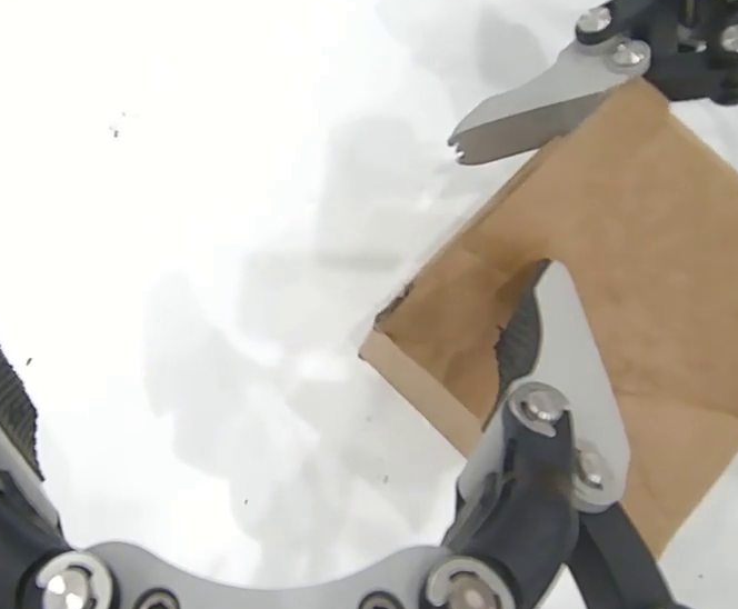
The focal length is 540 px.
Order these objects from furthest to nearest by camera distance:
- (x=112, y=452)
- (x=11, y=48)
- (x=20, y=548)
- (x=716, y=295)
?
(x=11, y=48) → (x=112, y=452) → (x=716, y=295) → (x=20, y=548)

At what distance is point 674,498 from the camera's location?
13.5 cm

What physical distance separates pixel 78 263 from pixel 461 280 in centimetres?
16.9

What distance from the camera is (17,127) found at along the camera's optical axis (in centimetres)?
22.0

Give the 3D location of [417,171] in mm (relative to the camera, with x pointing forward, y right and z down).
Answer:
(237, 21, -58)

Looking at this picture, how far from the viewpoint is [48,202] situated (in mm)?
217

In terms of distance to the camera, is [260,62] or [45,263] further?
[260,62]

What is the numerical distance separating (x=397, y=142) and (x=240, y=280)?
0.09 m

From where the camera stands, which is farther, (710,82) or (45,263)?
(45,263)

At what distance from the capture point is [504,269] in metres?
0.13

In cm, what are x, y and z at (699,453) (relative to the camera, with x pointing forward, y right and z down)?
(13.5, 7.3, 3.3)

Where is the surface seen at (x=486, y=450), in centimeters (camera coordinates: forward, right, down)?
(9.3, 1.8, 2.3)

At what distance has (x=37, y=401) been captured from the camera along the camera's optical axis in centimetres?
20.3

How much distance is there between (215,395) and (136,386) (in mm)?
33

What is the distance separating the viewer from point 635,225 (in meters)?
0.12

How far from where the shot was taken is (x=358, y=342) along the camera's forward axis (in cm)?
22.2

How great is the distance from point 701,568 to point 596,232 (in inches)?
6.43

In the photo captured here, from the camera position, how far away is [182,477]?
206 mm

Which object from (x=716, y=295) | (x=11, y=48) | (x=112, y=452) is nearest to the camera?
(x=716, y=295)

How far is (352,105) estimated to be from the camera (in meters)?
0.24

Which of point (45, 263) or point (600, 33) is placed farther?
point (45, 263)

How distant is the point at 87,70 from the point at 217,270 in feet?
0.40

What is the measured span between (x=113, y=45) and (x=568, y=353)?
0.24m
